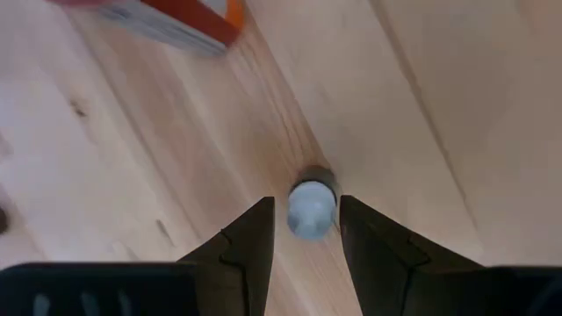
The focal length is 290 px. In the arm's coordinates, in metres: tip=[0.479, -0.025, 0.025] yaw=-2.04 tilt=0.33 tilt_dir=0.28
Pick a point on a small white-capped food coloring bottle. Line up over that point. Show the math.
Small white-capped food coloring bottle: at (313, 208)
Spot straight below the gripper: (309, 210)
Error right in the image ~ 0.003 m
Error up in the image ~ 0.004 m
Image right, in the arm's axes = (cos(yaw), sin(yaw)) = (cos(-2.04), sin(-2.04)) = (-0.452, -0.892)
Image up, in the arm's axes = (-sin(yaw), cos(yaw)) = (0.892, -0.452)
Move = error right * image right + error up * image up = 0.003 * (-0.452, -0.892) + 0.004 * (0.892, -0.452) = (0.002, -0.004) m
New position = tip + move = (0.479, -0.025) + (0.002, -0.004) = (0.481, -0.029) m
Length of the move = sqrt(0.002**2 + (-0.004)**2) = 0.004 m
Lined up to begin with (within 0.02 m)? 0.004 < 0.02, so yes
